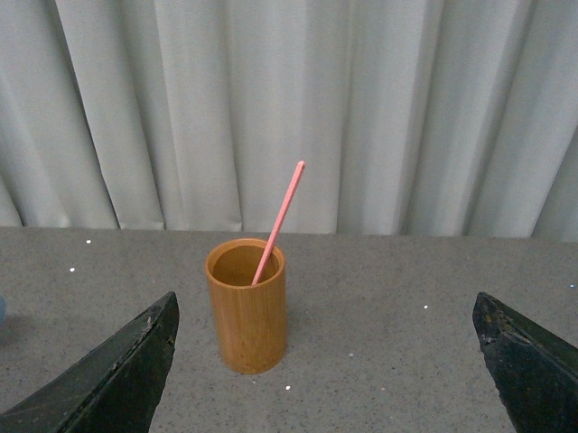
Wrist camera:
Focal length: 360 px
How far is the holder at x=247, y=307 in front of your fingers, counting only the direction they point (cm)?
Answer: About 18.1 cm.
Does the holder appear on the left or right relative to the tool tip?
Answer: Left, no doubt.
Say whether I should move up or down, in my camera's view, to point at the holder.
Answer: Down, in the camera frame.
